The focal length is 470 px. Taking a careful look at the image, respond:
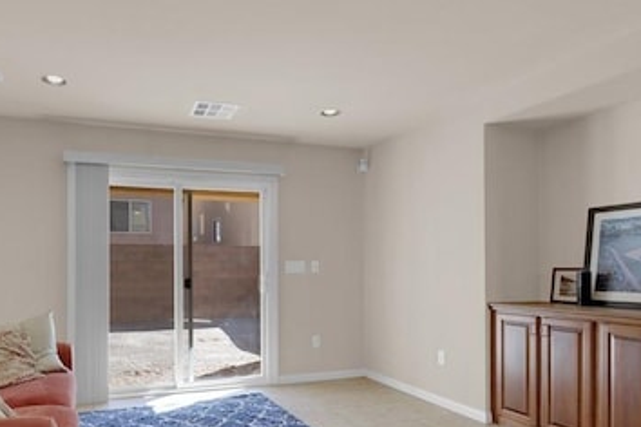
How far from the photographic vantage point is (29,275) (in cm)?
361

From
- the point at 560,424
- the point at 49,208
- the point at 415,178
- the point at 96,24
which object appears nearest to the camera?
the point at 96,24

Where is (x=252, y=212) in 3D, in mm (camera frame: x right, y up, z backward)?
(-708, -10, -4725)

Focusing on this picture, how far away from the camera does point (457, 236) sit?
13.1ft

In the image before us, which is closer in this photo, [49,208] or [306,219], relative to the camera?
[49,208]

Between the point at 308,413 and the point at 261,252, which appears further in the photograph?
the point at 261,252

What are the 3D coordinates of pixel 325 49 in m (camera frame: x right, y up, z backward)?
(0.00, 0.93, -2.90)

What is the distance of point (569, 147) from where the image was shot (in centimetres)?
389

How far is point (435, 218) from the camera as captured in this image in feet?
13.9

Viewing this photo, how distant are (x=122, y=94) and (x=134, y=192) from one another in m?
1.11

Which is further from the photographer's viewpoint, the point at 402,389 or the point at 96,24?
the point at 402,389

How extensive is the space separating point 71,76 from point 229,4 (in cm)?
137

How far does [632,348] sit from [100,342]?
373 centimetres

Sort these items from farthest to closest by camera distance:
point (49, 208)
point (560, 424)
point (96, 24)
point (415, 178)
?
point (415, 178), point (49, 208), point (560, 424), point (96, 24)

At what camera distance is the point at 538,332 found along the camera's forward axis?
11.1 feet

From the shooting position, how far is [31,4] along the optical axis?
2207 mm

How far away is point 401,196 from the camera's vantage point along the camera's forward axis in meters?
4.67

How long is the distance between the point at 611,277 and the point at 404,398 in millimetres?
1829

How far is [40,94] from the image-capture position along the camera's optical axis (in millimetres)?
3272

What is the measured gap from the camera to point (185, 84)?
324 centimetres

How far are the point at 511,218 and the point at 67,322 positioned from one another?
368cm

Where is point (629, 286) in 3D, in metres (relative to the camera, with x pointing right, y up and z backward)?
(1.96, -0.51, -3.36)

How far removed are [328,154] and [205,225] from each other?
58.8 inches
